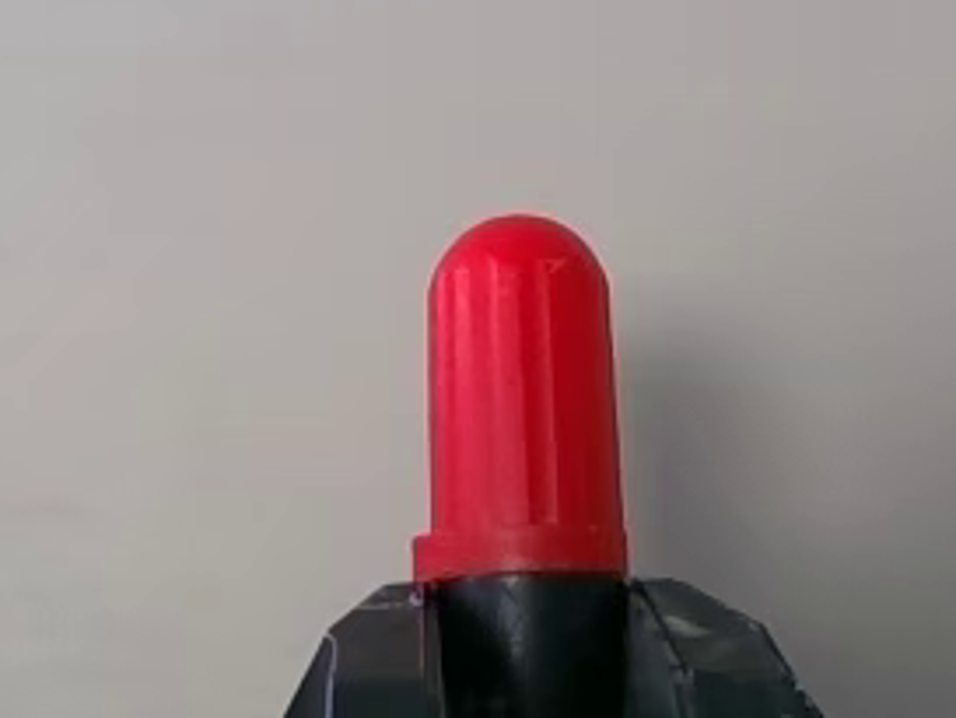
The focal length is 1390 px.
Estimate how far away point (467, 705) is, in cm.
11.2
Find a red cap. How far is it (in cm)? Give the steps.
Position in the image: (527, 492)
Opposite edges: (432, 399), (614, 399)
Apparent size = 614 - 432 = 182 px
Real size ≈ 1.6 cm
Depth = focal length * real size / apparent size = 1390 * 1.6 / 182 = 12.2 cm
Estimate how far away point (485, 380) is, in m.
0.121
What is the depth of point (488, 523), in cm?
11.6
